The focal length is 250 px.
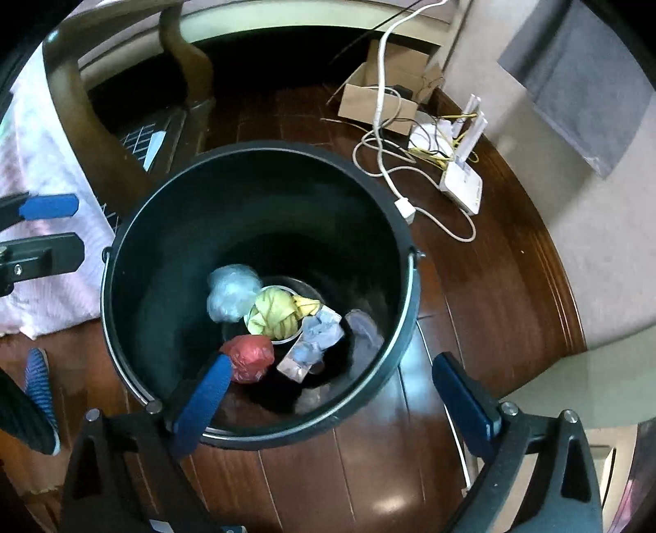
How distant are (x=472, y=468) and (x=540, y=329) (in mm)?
347

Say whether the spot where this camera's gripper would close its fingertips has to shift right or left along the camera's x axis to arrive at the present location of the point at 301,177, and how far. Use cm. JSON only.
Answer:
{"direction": "left", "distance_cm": 2.8}

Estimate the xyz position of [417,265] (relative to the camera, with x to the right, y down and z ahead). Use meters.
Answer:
(0.058, -0.012, 0.163)

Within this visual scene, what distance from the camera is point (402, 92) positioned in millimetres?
618

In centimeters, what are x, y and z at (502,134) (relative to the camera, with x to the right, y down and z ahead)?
(47.6, -41.3, 48.5)

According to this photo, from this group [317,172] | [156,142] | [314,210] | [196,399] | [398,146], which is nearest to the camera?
[196,399]

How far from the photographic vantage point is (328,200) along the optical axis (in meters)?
0.23

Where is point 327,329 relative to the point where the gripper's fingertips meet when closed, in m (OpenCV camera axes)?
(-0.005, 0.020, 0.179)

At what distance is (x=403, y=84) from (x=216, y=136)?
610mm

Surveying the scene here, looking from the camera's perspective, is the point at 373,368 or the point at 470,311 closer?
the point at 373,368

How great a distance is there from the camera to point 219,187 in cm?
22.2

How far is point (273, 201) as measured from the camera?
0.26m

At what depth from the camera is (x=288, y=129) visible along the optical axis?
1.859ft

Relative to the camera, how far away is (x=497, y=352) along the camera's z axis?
402 mm

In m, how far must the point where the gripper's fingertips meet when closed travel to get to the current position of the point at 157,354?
0.17

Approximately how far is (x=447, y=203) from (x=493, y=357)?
0.35 meters

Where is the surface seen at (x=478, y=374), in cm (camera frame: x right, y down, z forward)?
(27.3, 16.8, 38.5)

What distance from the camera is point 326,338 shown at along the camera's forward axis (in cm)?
30.3

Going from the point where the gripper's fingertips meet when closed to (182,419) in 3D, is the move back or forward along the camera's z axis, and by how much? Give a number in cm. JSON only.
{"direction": "back", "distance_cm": 6.4}

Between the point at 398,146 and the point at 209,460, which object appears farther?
the point at 398,146

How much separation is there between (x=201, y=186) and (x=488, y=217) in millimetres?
604

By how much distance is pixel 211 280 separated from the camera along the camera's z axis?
0.29 metres

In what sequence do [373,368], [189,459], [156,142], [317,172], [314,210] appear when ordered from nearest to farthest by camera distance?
[373,368], [317,172], [314,210], [189,459], [156,142]

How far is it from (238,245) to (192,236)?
68 millimetres

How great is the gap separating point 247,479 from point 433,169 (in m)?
0.74

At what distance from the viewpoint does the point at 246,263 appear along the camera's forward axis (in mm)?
328

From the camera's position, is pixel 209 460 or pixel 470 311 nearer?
pixel 209 460
